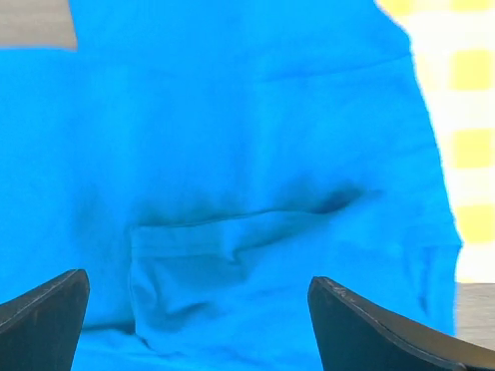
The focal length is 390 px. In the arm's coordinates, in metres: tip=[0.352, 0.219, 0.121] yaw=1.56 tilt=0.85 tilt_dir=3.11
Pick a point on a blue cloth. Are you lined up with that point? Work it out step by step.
Blue cloth: pixel (223, 154)
Spot straight below the gripper: (194, 262)
Error right in the image ≈ 0.018 m
Error up in the image ≈ 0.069 m
Image right, in the arm's axes = (cos(yaw), sin(yaw)) = (cos(1.56), sin(1.56)) = (0.011, 1.000)
Image up, in the arm's axes = (-sin(yaw), cos(yaw)) = (-1.000, 0.011)
Move = error right × image right + error up × image up = 0.018 × (0.011, 1.000) + 0.069 × (-1.000, 0.011) = (-0.069, 0.019) m
New position = tip + move = (0.352, 0.219) + (-0.069, 0.019) = (0.283, 0.238) m
Length of the move = √((-0.069)² + 0.019²) = 0.072 m
Lined up (within 0.02 m)? 0.072 ≥ 0.02, so no
